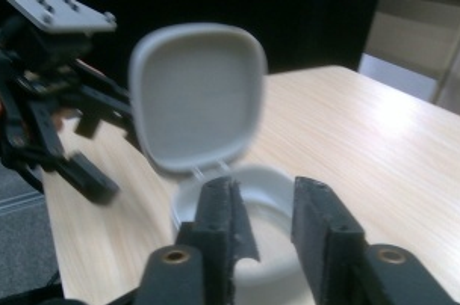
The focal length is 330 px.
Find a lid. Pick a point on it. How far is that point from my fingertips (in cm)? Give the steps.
Where the fingertips would meet: pixel (258, 200), depth ~ 11.2 cm
Lid: pixel (198, 62), depth ~ 17.9 cm
Ahead = object depth - fingertip depth = 17.9 - 11.2 = 6.7 cm
Right of the fingertips ~ -2.7 cm
Down from the fingertips ~ -7.1 cm
Distance = sqrt(ahead**2 + right**2 + down**2) = sqrt(6.7**2 + (-2.7)**2 + (-7.1)**2) = 10.1 cm
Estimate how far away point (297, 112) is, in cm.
49.9
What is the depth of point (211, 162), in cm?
19.8
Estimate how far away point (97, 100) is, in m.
0.26
